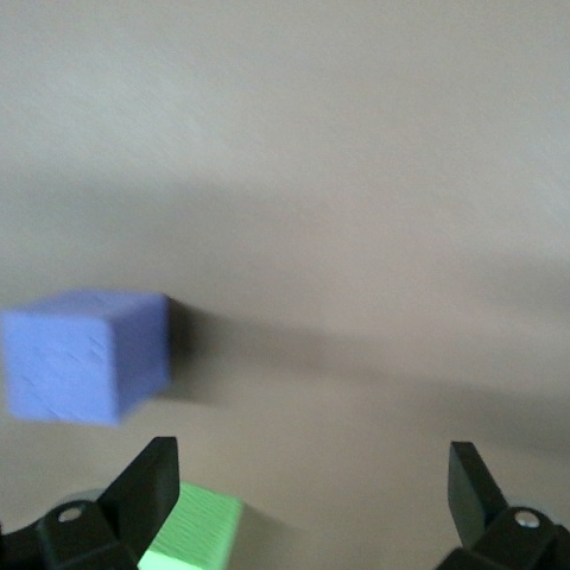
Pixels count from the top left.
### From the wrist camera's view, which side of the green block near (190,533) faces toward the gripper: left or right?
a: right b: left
a

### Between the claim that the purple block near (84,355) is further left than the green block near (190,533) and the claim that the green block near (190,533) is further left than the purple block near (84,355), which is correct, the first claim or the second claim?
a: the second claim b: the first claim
b

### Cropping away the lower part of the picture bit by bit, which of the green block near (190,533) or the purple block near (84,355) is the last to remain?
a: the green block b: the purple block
b

